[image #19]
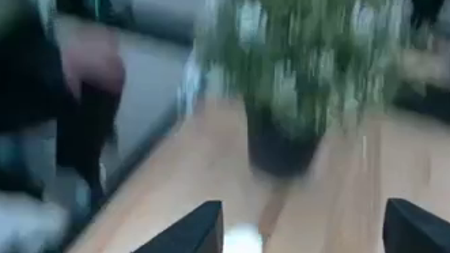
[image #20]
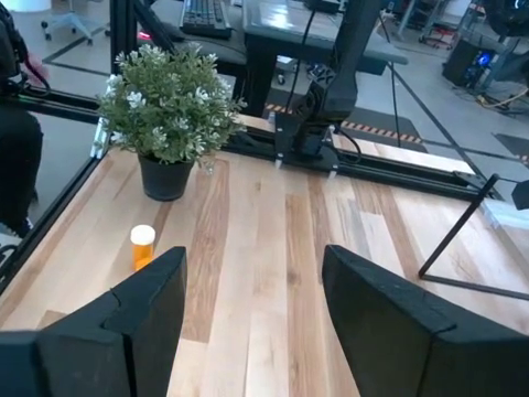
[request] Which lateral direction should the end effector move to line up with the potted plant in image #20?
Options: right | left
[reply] left
